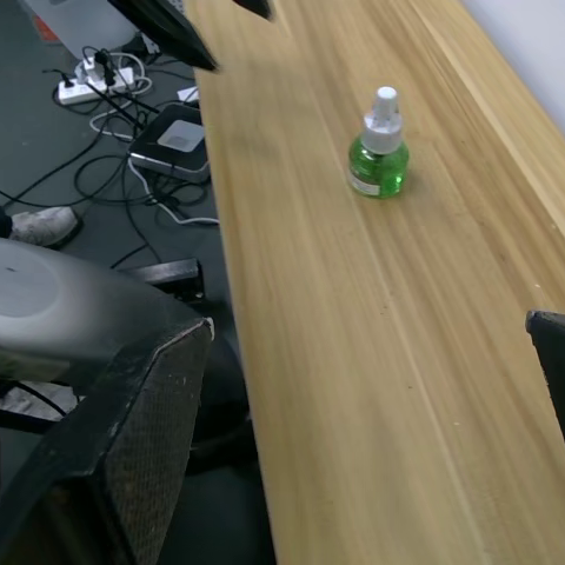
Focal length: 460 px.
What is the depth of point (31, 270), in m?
0.32
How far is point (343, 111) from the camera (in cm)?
38.6
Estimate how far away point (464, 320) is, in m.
0.28
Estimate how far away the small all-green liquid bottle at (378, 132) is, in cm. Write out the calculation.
Actual size ≈ 7.3 cm
Edge pixels: (378, 90), (378, 197)
Apparent size = 197 − 90 = 107 px
Distance = focal length × actual size ÷ apparent size = 460 × 7.3 ÷ 107 = 31.4 cm
